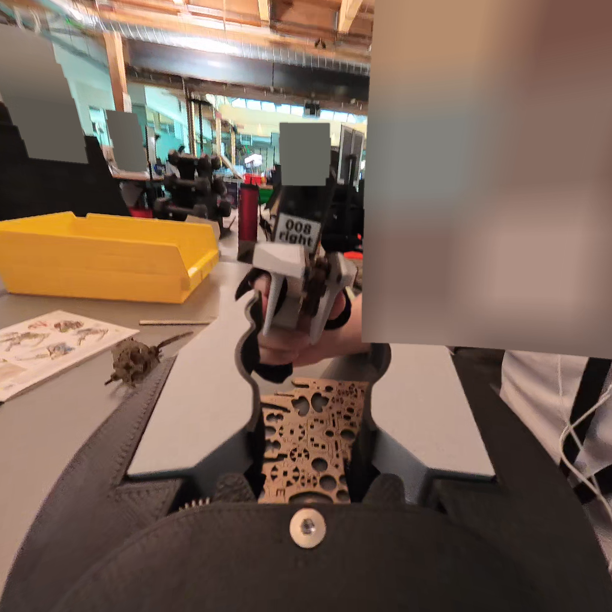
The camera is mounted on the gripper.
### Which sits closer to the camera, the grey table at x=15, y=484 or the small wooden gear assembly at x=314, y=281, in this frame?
The closer one is the small wooden gear assembly.

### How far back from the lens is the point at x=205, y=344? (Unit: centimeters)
About 9.8 cm from the camera.

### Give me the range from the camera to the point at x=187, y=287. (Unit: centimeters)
That's 49.9 cm.

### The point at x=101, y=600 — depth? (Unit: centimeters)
Maybe 4.2 cm.

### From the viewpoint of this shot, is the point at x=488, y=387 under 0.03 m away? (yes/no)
No.

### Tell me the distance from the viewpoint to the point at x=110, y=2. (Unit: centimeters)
It's 469.6 cm away.

